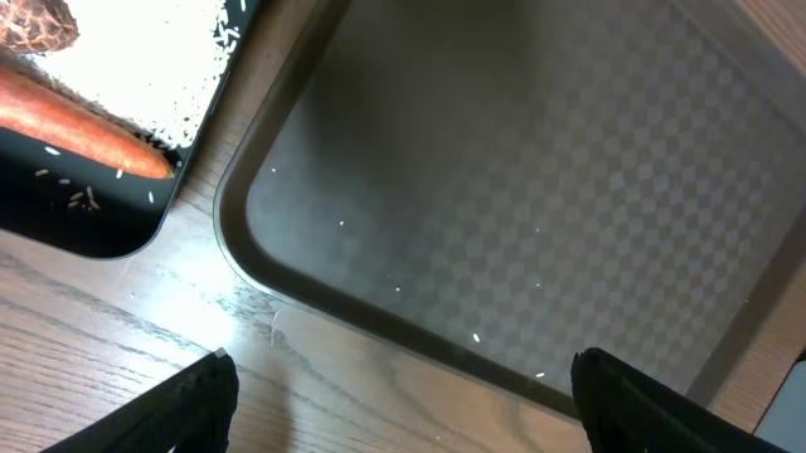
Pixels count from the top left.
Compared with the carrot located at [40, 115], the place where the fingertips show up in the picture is lower.
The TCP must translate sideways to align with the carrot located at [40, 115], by 162 millimeters left.
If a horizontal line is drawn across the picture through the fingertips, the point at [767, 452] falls below it.
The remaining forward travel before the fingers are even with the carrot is 113 millimeters.
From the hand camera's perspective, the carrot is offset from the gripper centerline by 38 millimeters up.
